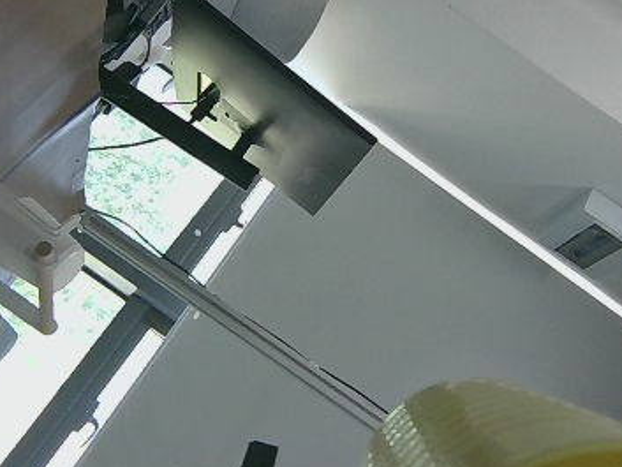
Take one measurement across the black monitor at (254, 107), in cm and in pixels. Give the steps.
Physical size ~ 31.6 cm
Endpoints: (171, 39), (343, 179)
Apparent size = sqrt((343 - 171)**2 + (179 - 39)**2) = 222 px
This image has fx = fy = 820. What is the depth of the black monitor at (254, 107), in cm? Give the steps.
Depth = focal length * physical size / apparent size = 820 * 31.6 / 222 = 116.7 cm
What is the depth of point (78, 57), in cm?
95.5
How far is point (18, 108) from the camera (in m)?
0.898
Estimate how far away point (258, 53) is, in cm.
102.0
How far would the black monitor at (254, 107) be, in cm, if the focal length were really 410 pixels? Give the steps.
Depth = focal length * physical size / apparent size = 410 * 31.6 / 222 = 58.4 cm
